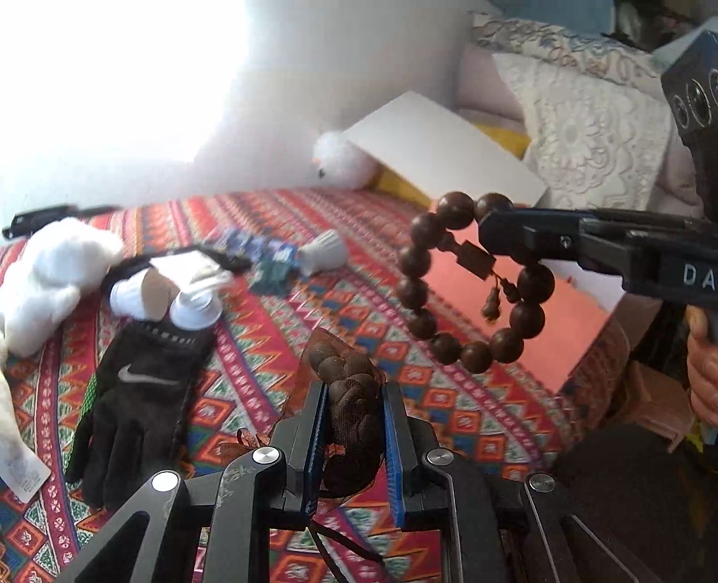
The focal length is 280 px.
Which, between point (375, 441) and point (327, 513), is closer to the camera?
point (375, 441)

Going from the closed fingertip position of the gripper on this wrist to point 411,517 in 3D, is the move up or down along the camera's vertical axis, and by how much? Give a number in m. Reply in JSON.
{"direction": "down", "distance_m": 0.021}

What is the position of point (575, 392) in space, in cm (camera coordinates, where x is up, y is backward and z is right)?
(-13.3, -30.8, 31.8)

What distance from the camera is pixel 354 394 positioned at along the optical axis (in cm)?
10.6

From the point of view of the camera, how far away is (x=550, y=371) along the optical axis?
308 mm

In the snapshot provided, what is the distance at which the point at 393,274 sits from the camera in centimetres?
44.7

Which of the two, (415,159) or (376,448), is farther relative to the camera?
(415,159)

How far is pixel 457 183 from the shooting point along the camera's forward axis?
0.582 metres

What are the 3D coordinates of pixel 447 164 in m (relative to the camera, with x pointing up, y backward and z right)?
(0.317, -0.595, 0.215)

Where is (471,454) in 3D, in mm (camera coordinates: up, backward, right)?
(-152, -237, 115)

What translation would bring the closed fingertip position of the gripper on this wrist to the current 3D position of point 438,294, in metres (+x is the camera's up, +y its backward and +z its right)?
(0.044, -0.318, 0.134)

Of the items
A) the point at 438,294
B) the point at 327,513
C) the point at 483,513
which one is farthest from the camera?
the point at 438,294

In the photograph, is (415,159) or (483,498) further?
(415,159)

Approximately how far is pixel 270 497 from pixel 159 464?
20.8cm

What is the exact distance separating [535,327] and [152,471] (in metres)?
0.294

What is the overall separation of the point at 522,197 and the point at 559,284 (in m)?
0.377

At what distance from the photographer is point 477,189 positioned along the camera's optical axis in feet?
1.877

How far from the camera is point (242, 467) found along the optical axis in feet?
0.214

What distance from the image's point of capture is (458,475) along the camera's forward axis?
0.203 ft

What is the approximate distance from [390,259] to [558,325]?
0.287m

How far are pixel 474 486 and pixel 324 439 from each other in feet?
0.174

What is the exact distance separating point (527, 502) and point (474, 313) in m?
0.377

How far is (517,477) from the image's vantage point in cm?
21.6

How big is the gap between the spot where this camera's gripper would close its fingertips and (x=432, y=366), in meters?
0.215

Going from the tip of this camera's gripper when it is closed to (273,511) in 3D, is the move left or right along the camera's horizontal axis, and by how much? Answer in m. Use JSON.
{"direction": "left", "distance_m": 0.021}

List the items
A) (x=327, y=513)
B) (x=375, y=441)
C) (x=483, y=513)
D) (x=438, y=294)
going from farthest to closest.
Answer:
(x=438, y=294) > (x=327, y=513) > (x=375, y=441) > (x=483, y=513)

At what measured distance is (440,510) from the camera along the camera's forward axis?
0.057 metres
